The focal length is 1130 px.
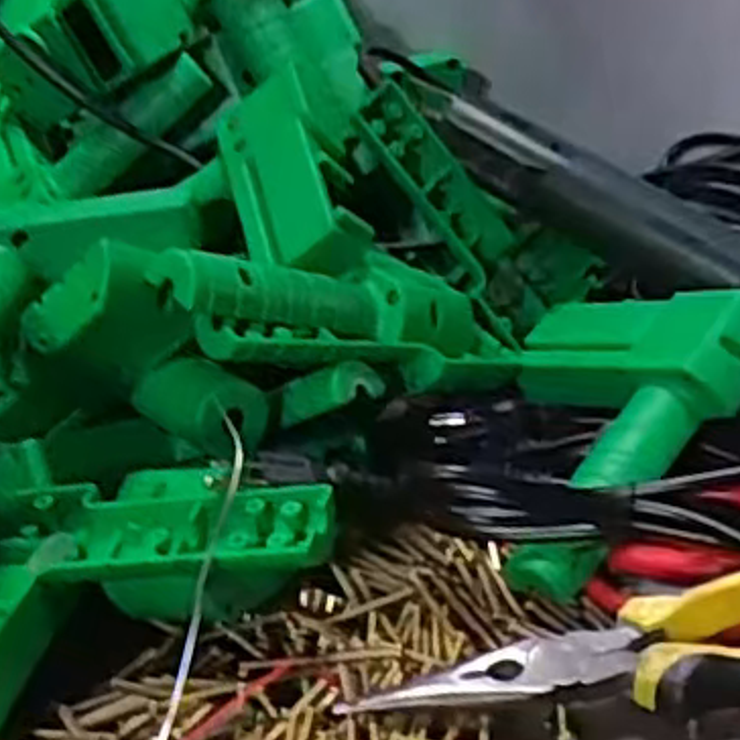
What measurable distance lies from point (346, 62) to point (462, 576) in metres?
0.30

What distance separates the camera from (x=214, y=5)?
58.9cm

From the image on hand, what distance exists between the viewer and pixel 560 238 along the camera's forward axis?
0.57 m

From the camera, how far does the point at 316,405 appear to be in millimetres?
454

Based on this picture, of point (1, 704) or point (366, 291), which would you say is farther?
point (366, 291)

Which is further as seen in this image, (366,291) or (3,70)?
(3,70)

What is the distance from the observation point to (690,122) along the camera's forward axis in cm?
114.2

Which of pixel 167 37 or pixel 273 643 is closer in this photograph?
pixel 273 643

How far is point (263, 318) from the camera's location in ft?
1.44

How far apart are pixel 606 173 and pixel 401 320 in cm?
12.9

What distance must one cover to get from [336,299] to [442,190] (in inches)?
4.45

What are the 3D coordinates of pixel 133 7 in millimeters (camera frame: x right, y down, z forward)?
(-118, -181, 568)

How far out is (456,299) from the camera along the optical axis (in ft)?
1.71

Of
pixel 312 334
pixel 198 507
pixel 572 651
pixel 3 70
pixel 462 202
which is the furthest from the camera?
pixel 3 70

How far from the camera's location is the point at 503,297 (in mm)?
567

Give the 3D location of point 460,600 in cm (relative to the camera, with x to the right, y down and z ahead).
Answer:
(3.4, 8.8, 42.7)

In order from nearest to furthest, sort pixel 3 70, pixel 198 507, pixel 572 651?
pixel 572 651, pixel 198 507, pixel 3 70

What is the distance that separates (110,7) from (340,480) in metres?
0.28

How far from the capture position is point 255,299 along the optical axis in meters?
0.43

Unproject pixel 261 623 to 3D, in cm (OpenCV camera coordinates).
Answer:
(-4.1, 9.5, 42.1)

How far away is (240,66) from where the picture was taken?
602mm

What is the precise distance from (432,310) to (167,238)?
118 millimetres

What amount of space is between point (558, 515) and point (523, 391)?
123 mm
